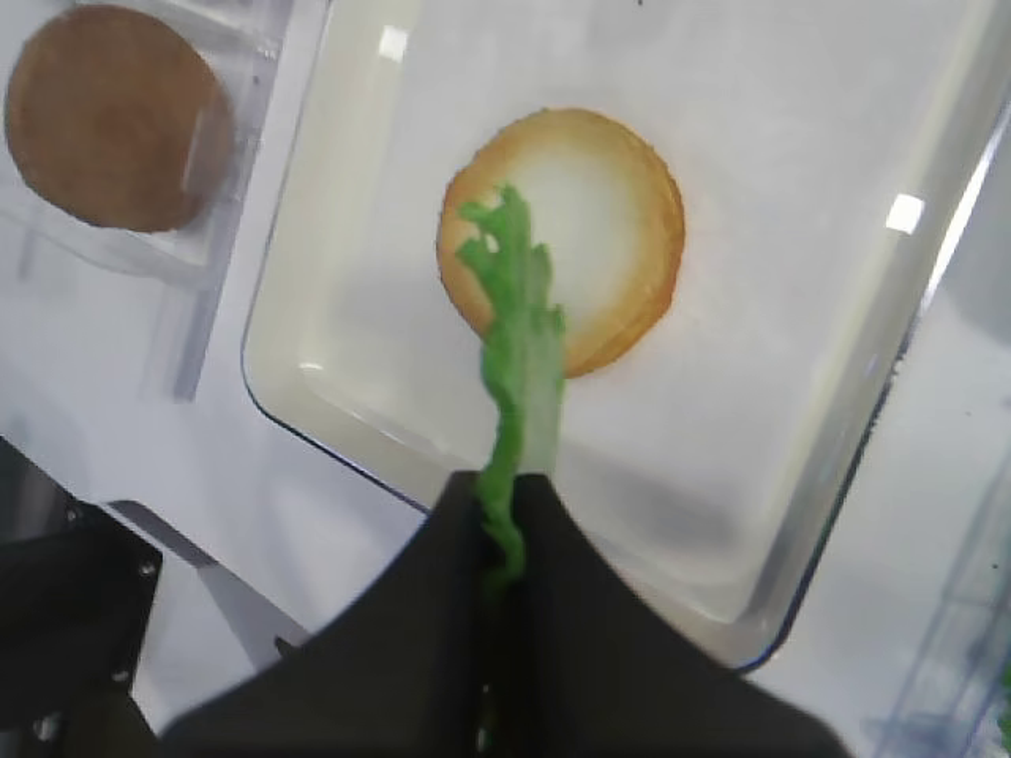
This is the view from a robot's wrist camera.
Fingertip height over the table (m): 0.16
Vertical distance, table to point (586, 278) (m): 0.02
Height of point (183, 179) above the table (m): 0.03
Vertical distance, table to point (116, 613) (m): 0.00
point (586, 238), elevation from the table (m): 0.02
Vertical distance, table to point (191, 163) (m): 0.03
